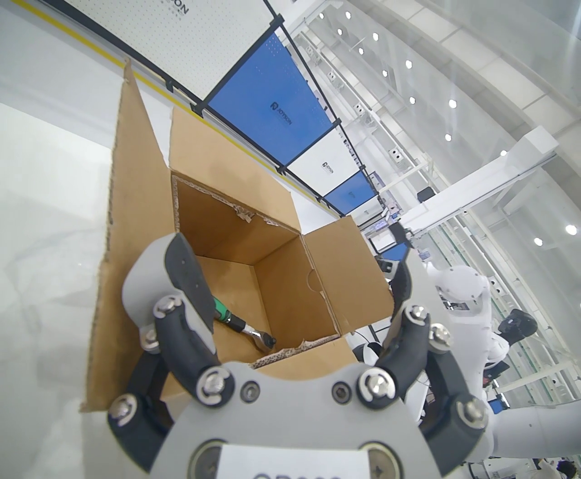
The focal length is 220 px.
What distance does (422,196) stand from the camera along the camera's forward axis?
586.2 cm

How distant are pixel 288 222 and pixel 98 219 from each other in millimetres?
319

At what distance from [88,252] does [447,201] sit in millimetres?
6764

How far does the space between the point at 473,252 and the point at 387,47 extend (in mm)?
6347

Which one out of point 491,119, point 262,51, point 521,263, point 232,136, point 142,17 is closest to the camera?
point 142,17

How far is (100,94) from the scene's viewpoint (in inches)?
49.24

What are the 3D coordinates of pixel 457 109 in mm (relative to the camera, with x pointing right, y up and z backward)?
(4132, 3316, -5255)

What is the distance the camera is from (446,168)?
5.762 metres

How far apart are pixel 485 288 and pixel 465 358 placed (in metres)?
0.144

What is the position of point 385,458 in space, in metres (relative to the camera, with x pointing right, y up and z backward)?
(0.022, -0.054, -0.049)

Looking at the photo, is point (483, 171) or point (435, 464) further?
point (483, 171)

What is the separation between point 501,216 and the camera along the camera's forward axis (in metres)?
5.829

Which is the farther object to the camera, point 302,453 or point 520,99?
point 520,99

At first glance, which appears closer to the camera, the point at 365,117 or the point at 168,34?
the point at 168,34

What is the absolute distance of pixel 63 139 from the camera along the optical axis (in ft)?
1.053

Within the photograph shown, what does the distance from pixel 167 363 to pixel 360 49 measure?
28.275 ft

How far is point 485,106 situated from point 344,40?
4496mm

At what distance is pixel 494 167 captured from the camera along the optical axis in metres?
4.898

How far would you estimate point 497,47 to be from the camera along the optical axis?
153.75 inches

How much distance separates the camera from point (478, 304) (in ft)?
1.331

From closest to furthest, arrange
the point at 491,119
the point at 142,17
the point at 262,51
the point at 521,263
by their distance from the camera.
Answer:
the point at 142,17, the point at 262,51, the point at 491,119, the point at 521,263

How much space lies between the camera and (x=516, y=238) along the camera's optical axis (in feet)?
18.414

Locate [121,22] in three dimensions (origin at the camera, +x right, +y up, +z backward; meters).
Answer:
(-1.277, 1.585, -1.406)
